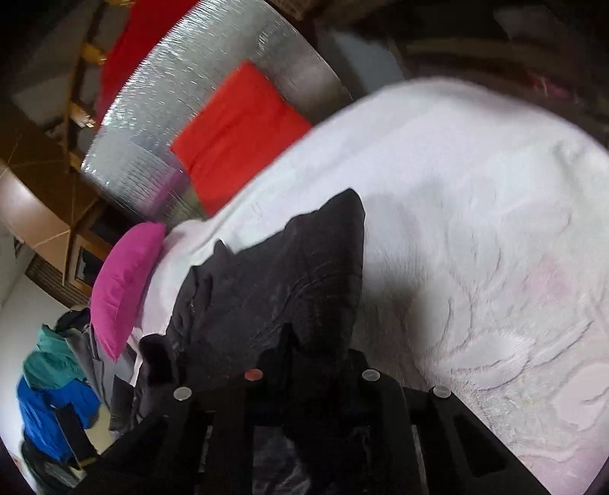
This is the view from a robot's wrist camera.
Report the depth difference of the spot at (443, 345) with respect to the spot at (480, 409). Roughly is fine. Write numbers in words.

three centimetres

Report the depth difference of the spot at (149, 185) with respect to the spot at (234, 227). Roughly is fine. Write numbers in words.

thirty-three centimetres

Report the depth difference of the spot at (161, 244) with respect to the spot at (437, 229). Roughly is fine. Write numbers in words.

thirty-four centimetres

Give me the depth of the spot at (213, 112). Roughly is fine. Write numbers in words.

fifty-six centimetres

